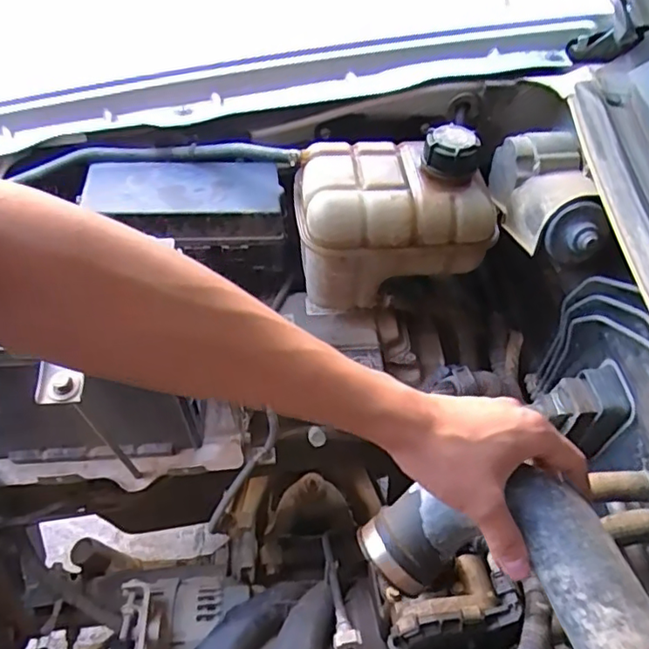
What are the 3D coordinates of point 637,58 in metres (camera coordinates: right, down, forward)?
(0.340, -0.289, 0.631)

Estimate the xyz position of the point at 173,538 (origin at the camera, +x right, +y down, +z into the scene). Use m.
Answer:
(-0.341, 0.482, 1.311)

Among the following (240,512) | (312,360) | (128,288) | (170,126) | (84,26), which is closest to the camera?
(128,288)

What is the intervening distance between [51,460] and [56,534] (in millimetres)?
795

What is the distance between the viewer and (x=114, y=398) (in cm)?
57.9

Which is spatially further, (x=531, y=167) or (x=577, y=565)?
(x=531, y=167)

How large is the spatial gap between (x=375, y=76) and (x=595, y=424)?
43.5 centimetres

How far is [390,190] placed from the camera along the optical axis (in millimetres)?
562

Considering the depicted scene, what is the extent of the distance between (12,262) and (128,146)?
420 millimetres

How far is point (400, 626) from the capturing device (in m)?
0.497

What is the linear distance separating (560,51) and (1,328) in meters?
0.652

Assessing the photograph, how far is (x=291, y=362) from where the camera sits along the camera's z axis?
1.059 feet

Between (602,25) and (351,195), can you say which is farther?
(602,25)

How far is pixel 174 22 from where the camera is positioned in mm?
493

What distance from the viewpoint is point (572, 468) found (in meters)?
0.397

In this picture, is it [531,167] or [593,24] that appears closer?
[531,167]

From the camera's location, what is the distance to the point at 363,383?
34.0 cm

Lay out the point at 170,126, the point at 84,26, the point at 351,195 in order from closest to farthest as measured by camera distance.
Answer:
the point at 84,26, the point at 351,195, the point at 170,126

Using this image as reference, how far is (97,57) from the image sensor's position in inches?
21.59

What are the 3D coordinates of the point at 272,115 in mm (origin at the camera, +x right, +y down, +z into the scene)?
(-57, -229, 636)

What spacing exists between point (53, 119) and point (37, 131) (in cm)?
3.0

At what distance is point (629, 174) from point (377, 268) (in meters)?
0.235

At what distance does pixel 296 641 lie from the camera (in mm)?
562
